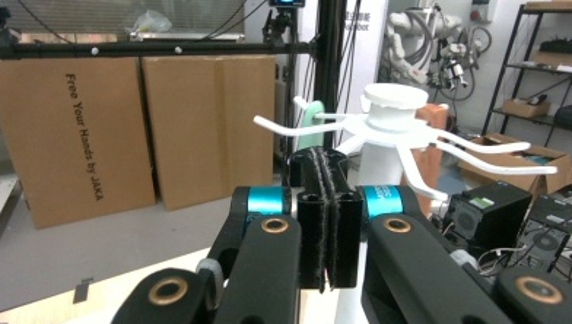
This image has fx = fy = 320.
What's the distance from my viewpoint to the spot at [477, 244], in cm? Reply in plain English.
In camera coordinates, the spot at [477, 244] has a depth of 145.7cm.

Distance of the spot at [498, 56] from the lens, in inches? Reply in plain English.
Seen from the camera, the spot at [498, 56] lies at a depth of 108.9in.

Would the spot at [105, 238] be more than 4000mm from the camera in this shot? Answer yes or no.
No.

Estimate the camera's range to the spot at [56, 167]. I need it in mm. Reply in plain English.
The estimated depth of the spot at [56, 167] from the camera is 1638mm.

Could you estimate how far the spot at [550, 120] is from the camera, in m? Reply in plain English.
From the lens, the spot at [550, 120] is about 2.376m away.

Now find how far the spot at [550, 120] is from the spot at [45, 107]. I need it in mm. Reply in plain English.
The Euclidean distance from the spot at [45, 107] to the spot at [550, 120] measures 3267mm.

